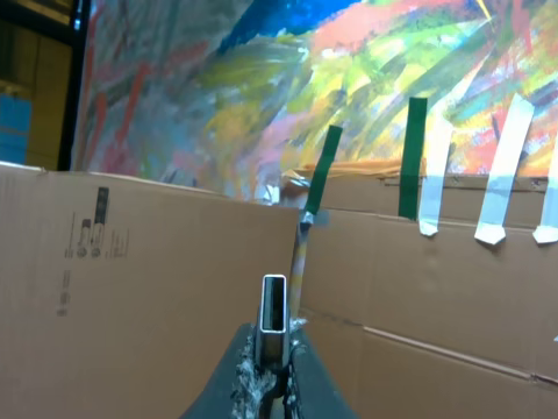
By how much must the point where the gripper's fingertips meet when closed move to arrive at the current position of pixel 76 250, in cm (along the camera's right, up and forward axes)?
(-32.7, -3.3, 51.2)

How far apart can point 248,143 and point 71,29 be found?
1446 millimetres

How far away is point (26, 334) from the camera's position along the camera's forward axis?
565mm

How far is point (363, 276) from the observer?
0.953 m

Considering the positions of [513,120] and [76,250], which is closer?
[76,250]

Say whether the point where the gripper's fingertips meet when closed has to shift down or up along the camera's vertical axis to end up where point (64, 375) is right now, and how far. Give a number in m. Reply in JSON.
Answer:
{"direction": "down", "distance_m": 0.238}

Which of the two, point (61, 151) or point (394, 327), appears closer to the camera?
point (394, 327)

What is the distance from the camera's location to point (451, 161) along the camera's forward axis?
33.50 inches

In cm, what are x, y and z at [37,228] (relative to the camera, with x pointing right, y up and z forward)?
(-36.1, -2.9, 56.2)

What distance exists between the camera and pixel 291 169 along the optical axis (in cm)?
112.2

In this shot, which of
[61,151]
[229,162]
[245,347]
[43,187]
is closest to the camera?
[245,347]

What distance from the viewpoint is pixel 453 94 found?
0.859 m

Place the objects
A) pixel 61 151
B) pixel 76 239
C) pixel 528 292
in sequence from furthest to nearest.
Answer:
pixel 61 151 > pixel 528 292 > pixel 76 239

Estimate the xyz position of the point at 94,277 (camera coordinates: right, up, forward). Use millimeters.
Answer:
(-311, -115, 635)

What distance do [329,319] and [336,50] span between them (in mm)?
739

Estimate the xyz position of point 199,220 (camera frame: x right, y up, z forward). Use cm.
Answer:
(-16.6, -2.3, 78.9)

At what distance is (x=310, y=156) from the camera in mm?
1083

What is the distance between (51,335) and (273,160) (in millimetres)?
752

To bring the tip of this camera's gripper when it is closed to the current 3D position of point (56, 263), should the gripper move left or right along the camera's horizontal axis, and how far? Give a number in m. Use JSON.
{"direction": "left", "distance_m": 0.347}

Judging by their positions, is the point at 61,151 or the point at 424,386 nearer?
the point at 424,386

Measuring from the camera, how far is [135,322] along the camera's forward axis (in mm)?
701

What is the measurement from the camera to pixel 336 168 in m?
1.029

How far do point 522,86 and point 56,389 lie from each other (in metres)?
1.039

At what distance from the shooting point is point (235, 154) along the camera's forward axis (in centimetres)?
126.7

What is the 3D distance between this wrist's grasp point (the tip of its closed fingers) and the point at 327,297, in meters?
0.946

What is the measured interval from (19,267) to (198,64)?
1069mm

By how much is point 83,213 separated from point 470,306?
2.546 ft
